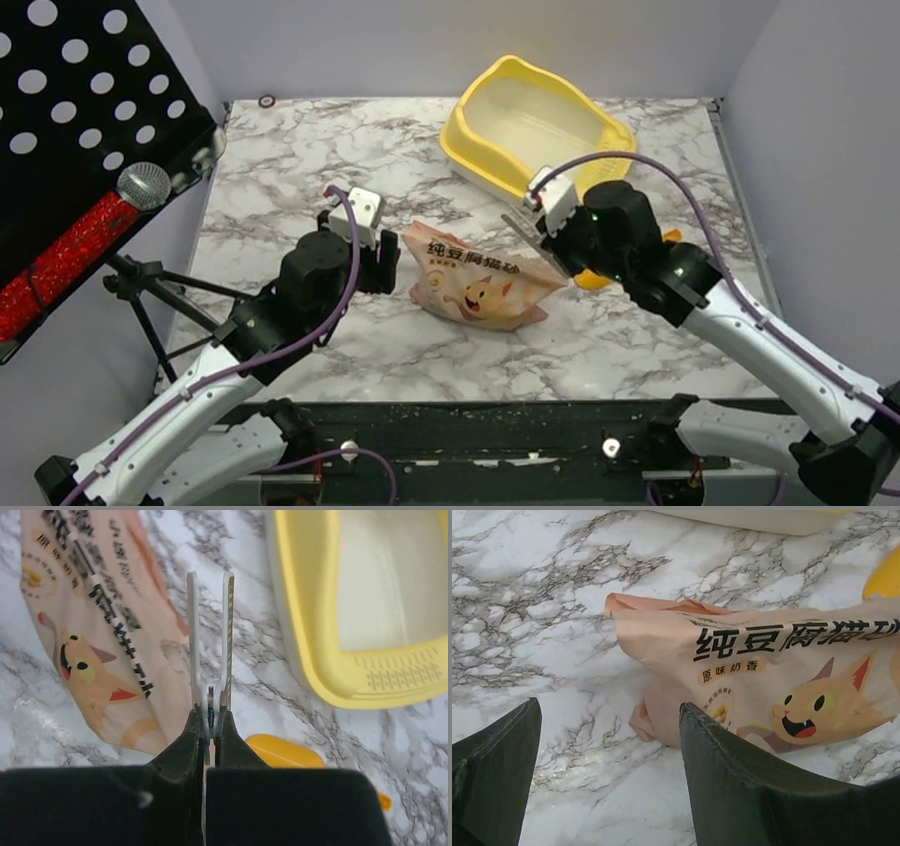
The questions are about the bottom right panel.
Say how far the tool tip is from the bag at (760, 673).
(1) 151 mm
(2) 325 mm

1

